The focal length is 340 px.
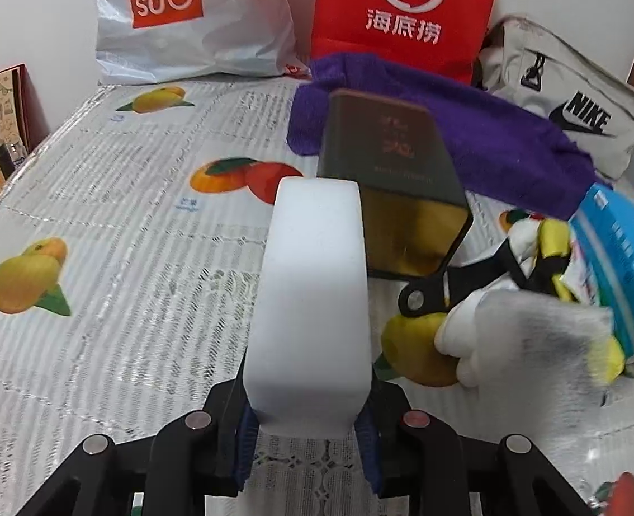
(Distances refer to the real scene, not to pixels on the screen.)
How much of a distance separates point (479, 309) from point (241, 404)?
0.10 meters

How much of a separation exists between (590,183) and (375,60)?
30.6 cm

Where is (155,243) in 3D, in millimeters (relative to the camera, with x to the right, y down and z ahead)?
(-98, -9, 193)

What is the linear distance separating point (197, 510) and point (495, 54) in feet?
1.91

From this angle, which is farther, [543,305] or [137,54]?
[137,54]

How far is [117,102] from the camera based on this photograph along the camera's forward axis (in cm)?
31.0

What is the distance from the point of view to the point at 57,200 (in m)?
0.20

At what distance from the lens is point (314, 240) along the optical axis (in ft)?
0.34

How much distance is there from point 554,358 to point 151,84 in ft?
1.53

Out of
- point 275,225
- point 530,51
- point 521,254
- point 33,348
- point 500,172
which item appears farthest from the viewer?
point 530,51

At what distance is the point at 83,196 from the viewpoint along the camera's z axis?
0.21 m

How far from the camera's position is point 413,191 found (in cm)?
15.6

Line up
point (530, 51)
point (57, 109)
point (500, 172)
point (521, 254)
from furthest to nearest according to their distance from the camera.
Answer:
1. point (57, 109)
2. point (530, 51)
3. point (500, 172)
4. point (521, 254)

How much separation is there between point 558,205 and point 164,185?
34.8 cm

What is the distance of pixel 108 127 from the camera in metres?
0.28

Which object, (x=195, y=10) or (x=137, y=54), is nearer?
(x=195, y=10)

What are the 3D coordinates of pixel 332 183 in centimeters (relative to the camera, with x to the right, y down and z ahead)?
(0.6, -2.6, 12.1)

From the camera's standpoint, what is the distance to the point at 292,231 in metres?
0.10

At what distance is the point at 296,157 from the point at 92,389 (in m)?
0.22

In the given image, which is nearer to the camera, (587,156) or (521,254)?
(521,254)

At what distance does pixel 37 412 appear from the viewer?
11.1 centimetres

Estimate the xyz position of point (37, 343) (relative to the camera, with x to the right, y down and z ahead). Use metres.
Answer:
(-0.148, 0.045, 0.133)

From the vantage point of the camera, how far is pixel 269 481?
118mm
